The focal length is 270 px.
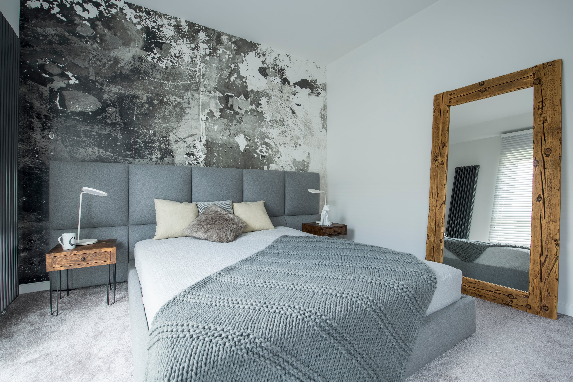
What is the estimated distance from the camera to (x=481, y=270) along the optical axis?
96.1 inches

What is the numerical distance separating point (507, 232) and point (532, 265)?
30 centimetres

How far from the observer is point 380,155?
11.5ft

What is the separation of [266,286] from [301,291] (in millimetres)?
168

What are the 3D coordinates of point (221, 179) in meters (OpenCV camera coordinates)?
(-0.77, -0.13, 3.13)

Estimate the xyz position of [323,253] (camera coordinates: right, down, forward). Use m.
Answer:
(0.25, 0.42, 1.80)

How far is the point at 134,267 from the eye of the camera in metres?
2.39

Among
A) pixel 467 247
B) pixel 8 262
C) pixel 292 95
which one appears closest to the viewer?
pixel 8 262

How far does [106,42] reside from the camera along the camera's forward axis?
8.93ft

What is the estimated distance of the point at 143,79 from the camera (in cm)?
291

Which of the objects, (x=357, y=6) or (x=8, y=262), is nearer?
(x=8, y=262)

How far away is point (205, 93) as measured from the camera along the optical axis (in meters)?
3.28

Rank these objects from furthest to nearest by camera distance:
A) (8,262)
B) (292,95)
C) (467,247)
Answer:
1. (292,95)
2. (467,247)
3. (8,262)

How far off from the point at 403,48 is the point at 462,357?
317 centimetres

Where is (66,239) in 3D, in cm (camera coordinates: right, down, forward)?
(-173, 38, 210)

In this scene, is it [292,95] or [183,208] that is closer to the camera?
[183,208]

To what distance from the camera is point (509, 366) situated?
4.86ft

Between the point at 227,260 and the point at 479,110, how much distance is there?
2669 millimetres

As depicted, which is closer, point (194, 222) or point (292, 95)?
point (194, 222)

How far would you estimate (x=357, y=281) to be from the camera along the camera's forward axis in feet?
4.21

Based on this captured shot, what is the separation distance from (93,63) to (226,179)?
1.75 m

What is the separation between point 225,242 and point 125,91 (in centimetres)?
196

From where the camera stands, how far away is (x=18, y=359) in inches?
59.4
